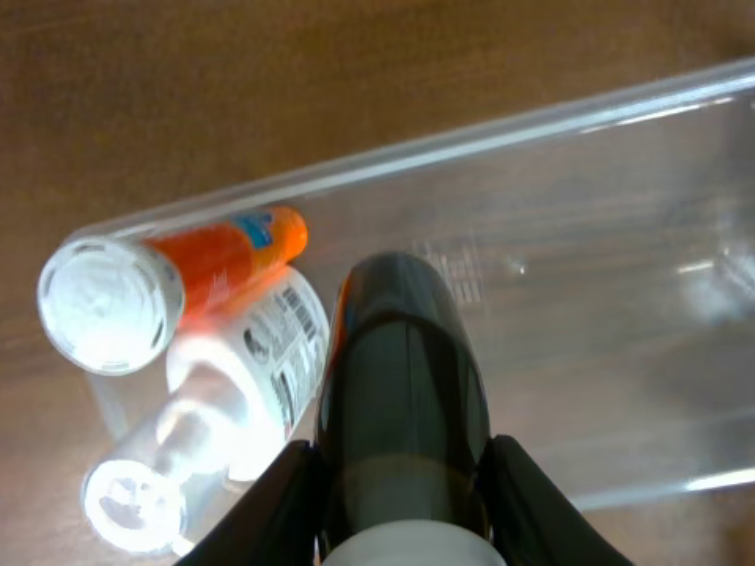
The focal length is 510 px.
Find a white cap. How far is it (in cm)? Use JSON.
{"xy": [110, 283], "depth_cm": 11.9}
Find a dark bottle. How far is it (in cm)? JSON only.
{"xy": [403, 417], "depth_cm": 8.3}
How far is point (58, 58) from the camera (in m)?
0.24
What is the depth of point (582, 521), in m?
0.06
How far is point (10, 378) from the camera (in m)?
0.29
